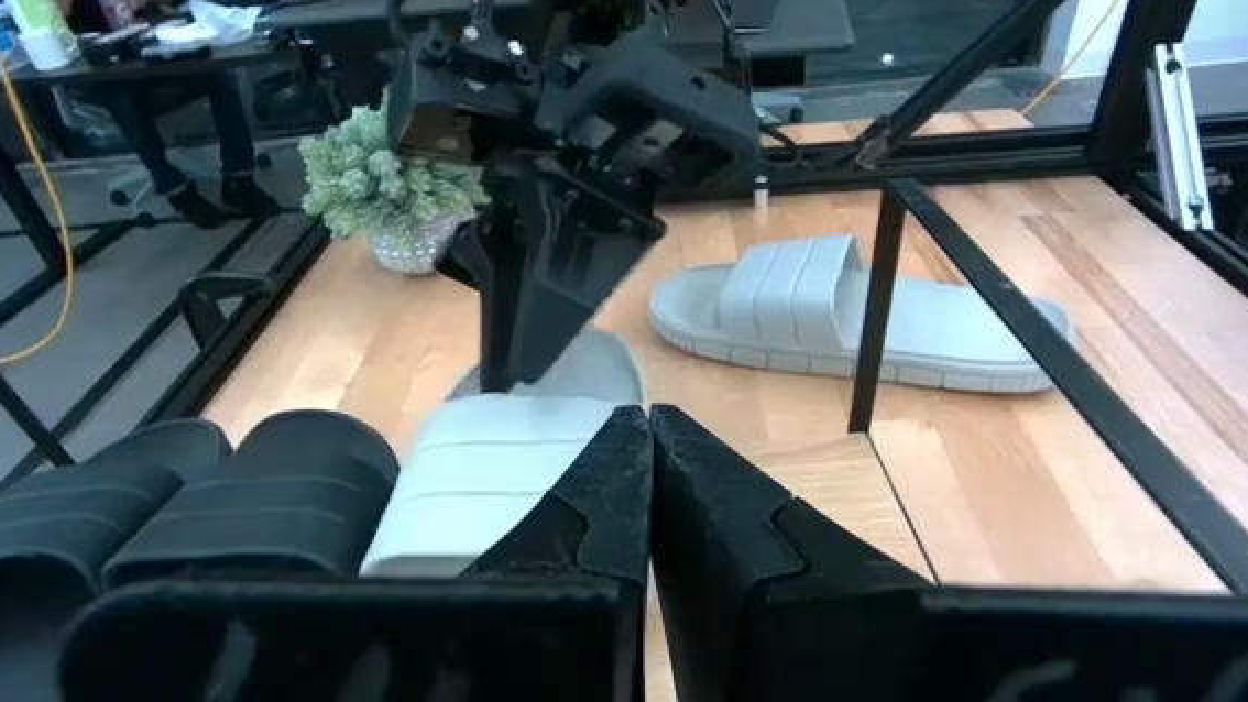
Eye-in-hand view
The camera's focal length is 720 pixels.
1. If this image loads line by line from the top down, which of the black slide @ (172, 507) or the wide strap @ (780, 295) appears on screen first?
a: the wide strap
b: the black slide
a
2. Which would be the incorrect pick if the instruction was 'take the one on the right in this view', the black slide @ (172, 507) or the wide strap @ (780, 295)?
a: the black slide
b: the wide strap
a
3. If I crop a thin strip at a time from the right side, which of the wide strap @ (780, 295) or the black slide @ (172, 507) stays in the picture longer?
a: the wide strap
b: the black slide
b
